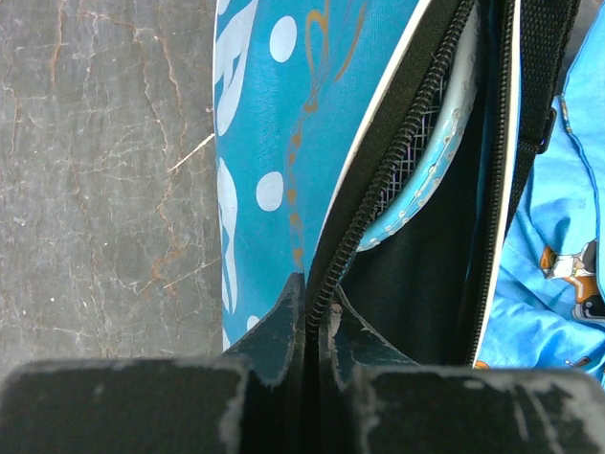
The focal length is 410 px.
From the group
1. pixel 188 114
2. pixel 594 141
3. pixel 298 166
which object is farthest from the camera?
pixel 188 114

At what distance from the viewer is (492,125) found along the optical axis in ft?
0.425

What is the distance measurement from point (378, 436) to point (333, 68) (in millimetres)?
134

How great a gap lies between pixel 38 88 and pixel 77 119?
1.58 inches

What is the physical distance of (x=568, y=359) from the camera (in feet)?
0.842

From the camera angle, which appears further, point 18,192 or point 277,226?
point 18,192

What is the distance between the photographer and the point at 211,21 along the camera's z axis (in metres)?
0.314

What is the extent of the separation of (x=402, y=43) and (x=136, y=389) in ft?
0.293

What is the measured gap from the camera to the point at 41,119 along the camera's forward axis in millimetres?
331

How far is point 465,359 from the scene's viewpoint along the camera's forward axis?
145 millimetres

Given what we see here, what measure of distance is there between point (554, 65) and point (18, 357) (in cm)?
40.4

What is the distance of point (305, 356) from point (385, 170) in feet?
0.149

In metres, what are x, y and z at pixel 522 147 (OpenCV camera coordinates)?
(0.082, -0.030, 0.150)

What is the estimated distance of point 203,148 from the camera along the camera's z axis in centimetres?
31.7

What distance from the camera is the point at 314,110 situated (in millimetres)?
155

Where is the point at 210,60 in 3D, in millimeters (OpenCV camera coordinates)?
(-69, -125, 315)

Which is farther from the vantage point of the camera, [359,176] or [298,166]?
[298,166]

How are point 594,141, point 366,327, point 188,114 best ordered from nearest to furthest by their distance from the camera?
point 366,327 → point 594,141 → point 188,114

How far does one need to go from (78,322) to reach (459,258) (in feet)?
0.995

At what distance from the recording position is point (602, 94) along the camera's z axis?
274 mm

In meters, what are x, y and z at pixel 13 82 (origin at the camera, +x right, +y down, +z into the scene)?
(-0.227, -0.114, 0.334)

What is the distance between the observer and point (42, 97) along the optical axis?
33.1 centimetres

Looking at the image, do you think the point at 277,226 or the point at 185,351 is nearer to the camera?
the point at 277,226
